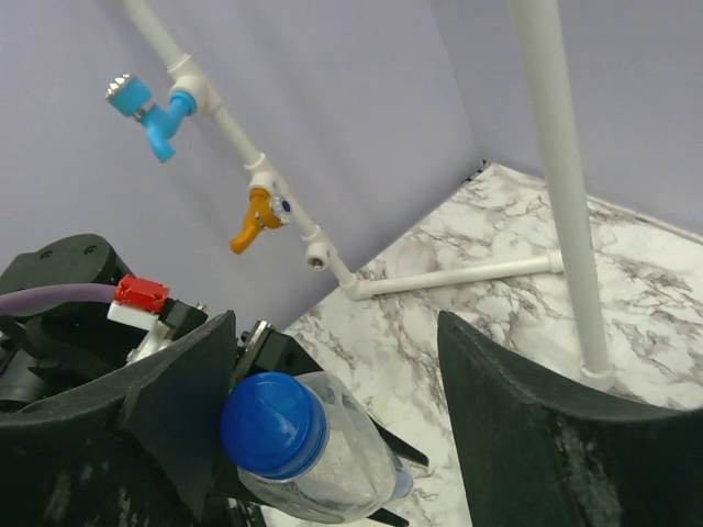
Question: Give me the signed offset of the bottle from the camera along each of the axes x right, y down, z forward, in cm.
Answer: (-1.4, 5.4, 12.6)

